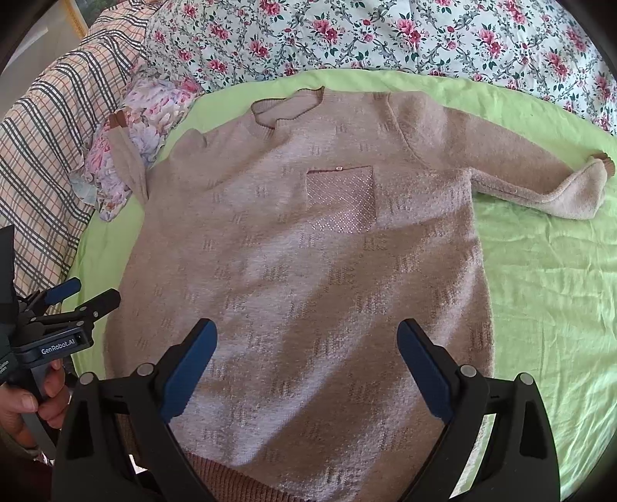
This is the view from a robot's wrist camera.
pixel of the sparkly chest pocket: (341, 199)
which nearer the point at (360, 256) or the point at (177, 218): The point at (360, 256)
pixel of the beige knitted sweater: (308, 278)
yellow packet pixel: No yellow packet in this image
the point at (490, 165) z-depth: 209 mm
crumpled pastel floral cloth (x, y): (152, 109)
